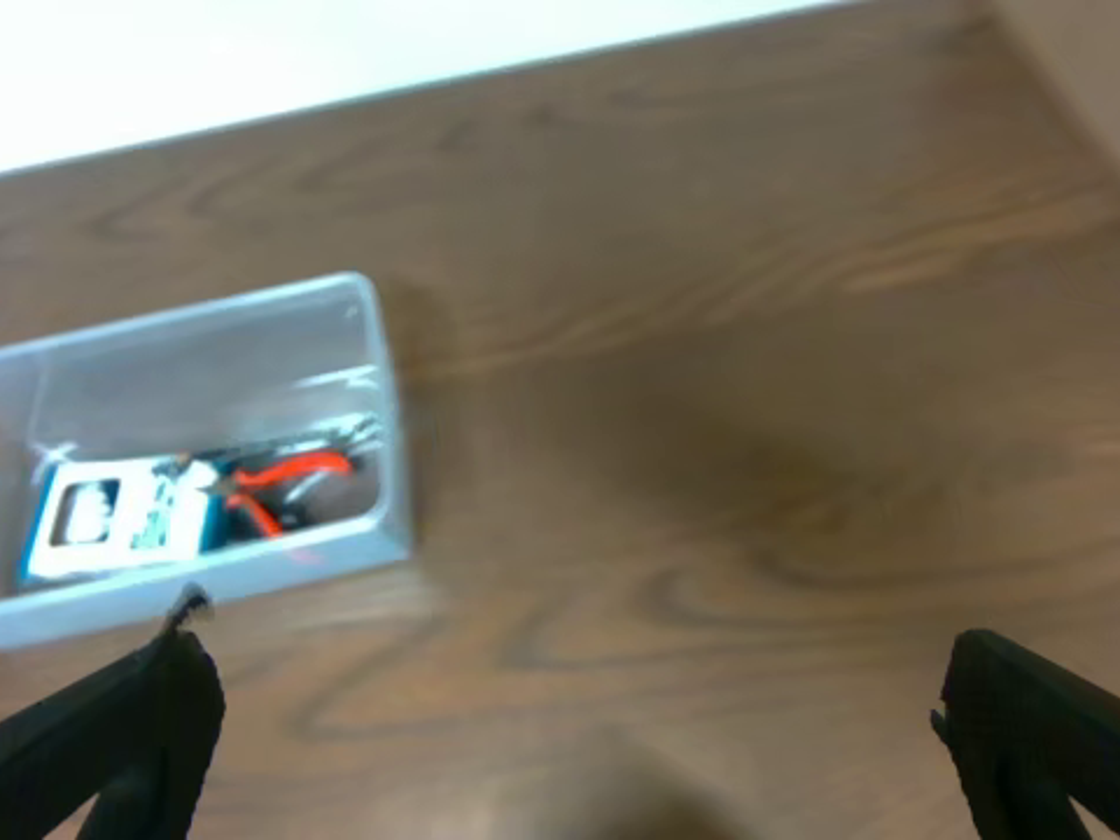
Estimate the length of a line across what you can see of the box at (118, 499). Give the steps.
Real span ≈ 19.4 cm
Edges: (81, 332), (145, 619)
Span in pixels = √((145 - 81)² + (619 - 332)²) = 294 px
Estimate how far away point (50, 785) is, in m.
0.069
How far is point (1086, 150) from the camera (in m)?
0.640
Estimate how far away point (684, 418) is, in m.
0.548
